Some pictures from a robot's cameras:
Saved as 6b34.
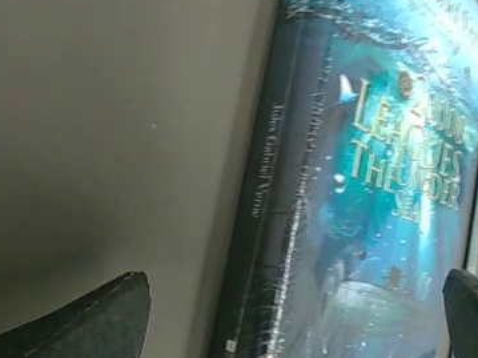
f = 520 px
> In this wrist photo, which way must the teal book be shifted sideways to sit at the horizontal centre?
Left
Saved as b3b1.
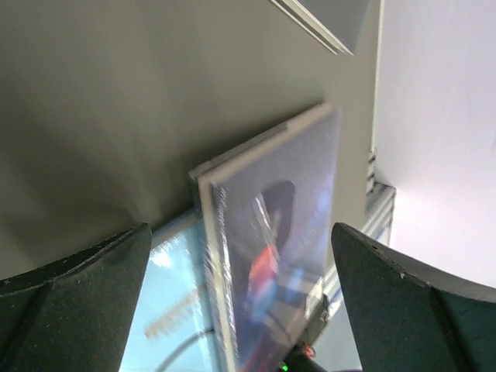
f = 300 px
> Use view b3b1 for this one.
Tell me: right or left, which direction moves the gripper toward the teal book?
Left
